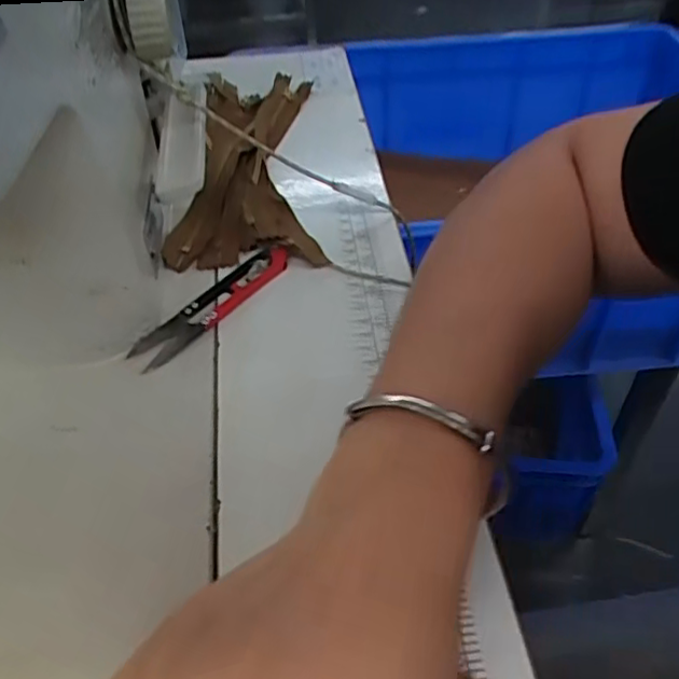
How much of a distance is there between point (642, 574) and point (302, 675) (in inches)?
39.87

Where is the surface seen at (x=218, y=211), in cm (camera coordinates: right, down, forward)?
(-7.3, -7.7, 41.5)

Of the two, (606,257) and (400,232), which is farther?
(400,232)

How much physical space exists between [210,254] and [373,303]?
0.337 feet

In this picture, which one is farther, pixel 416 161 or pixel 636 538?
pixel 636 538

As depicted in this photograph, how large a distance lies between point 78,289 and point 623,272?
251 mm

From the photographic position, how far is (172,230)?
41.7cm

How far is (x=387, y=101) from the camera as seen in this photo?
0.761 meters

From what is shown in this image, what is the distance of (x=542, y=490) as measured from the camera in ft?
2.650

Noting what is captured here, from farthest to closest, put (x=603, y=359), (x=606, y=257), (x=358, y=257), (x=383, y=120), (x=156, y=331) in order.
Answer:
(x=383, y=120) > (x=603, y=359) > (x=358, y=257) > (x=156, y=331) > (x=606, y=257)

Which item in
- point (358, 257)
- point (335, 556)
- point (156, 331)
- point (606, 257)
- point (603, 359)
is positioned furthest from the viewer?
point (603, 359)

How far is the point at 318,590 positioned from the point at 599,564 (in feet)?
3.146

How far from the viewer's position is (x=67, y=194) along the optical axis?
280mm

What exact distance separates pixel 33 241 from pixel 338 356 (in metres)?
0.149

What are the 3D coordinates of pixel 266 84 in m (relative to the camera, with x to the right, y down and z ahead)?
(-0.054, -0.189, 0.509)

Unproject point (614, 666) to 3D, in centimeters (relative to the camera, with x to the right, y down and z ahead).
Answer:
(16.2, 19.3, 40.5)

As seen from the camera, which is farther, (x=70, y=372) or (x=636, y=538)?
(x=636, y=538)

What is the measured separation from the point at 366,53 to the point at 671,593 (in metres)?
0.620

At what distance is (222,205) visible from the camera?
0.417m

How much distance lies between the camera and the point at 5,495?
297mm

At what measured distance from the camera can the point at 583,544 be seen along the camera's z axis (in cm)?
103.0

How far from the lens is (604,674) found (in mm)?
397

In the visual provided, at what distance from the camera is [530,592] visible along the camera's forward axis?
983mm
